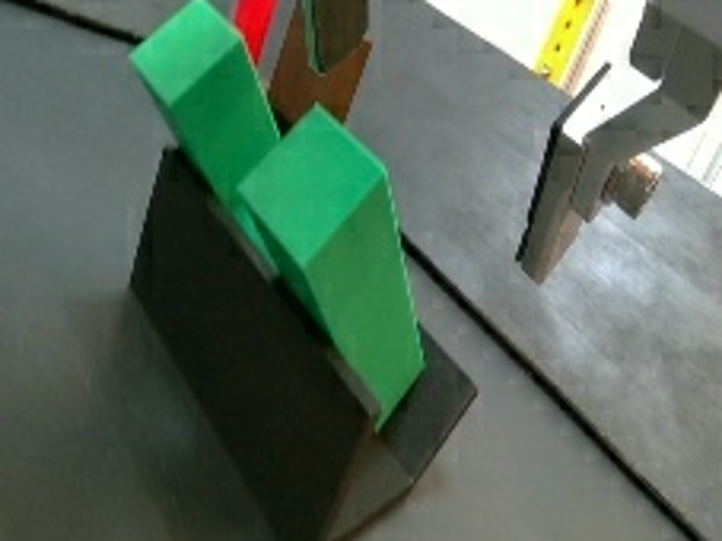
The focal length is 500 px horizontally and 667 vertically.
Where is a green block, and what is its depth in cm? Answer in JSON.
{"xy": [319, 202], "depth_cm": 13.0}
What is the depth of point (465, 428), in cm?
25.8
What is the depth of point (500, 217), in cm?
40.7
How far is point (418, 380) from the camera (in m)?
0.212
